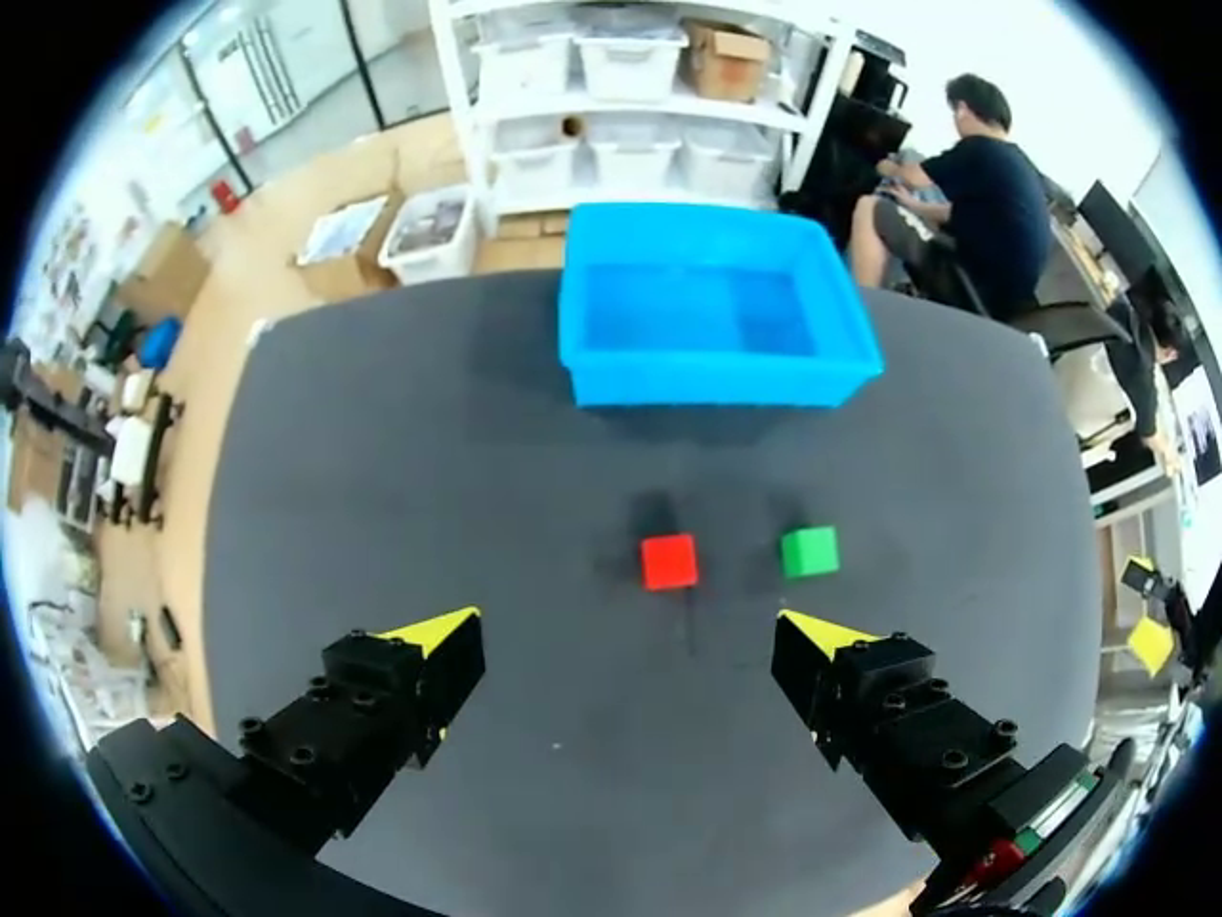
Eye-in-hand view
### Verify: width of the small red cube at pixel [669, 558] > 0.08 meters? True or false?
false

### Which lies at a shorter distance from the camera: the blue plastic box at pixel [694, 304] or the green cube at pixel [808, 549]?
the green cube

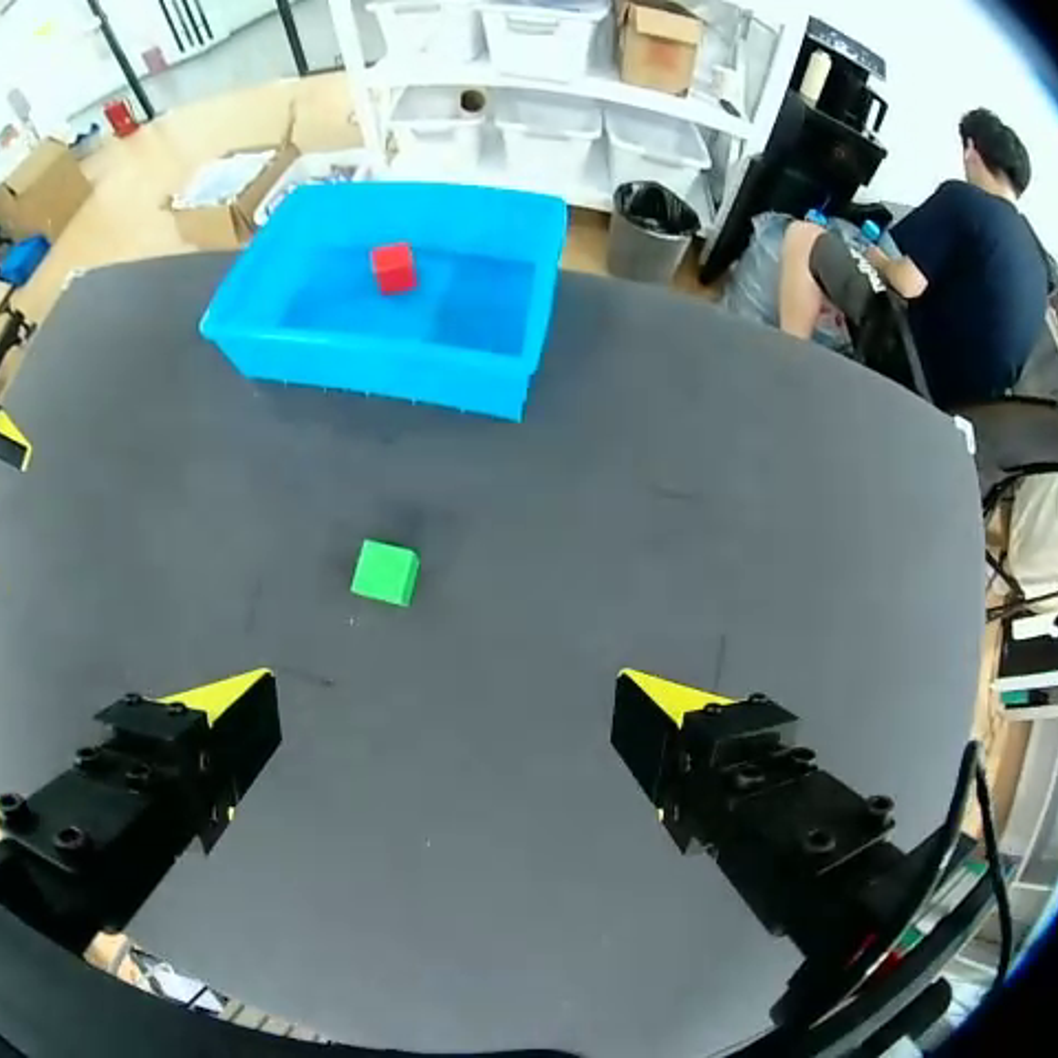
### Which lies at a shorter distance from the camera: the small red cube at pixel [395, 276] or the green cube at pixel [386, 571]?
the green cube

